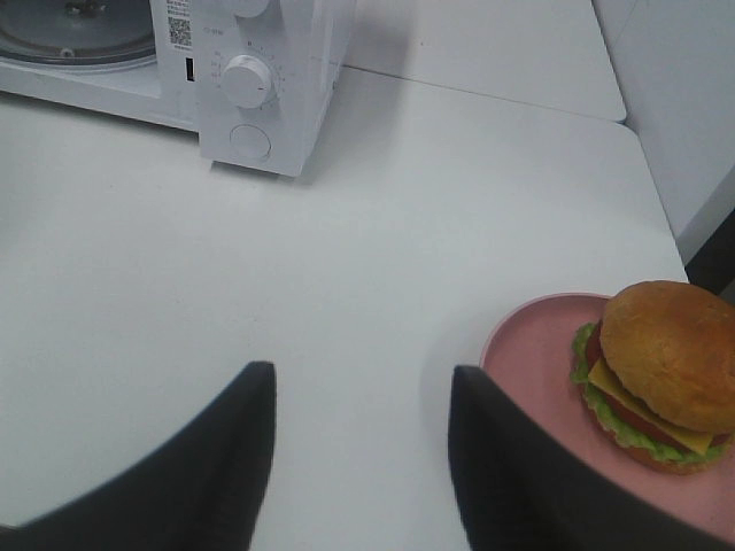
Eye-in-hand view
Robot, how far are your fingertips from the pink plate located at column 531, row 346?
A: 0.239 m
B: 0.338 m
B
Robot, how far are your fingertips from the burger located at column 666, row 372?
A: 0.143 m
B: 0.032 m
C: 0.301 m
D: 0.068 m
C
